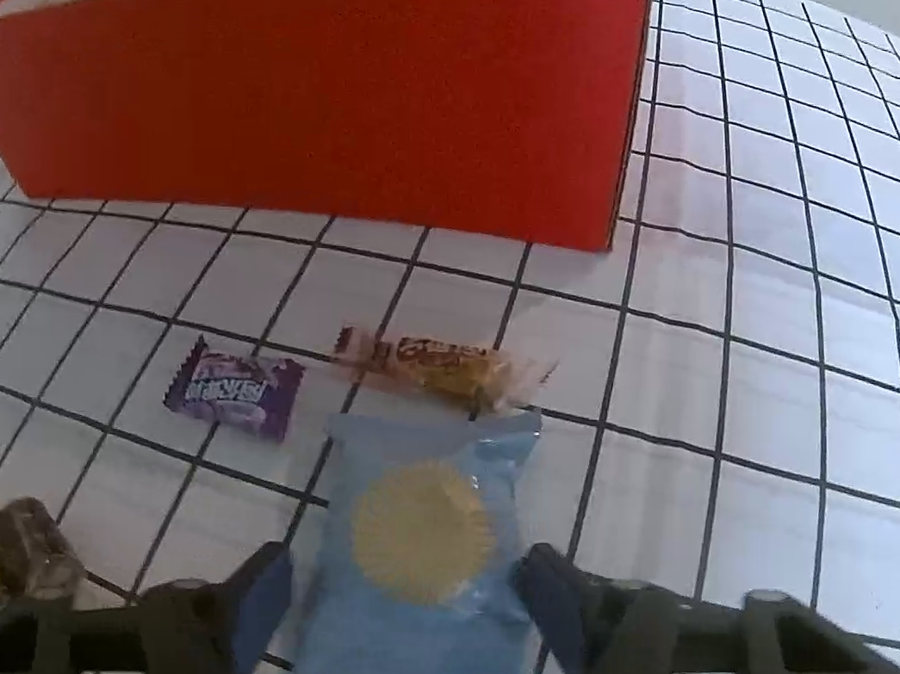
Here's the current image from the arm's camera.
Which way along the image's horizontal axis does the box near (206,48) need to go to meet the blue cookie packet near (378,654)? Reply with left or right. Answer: right
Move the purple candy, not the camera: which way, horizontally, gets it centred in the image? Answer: right
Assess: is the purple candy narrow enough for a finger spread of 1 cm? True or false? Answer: false
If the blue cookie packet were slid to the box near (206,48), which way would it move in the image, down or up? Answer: up
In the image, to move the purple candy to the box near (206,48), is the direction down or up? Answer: up
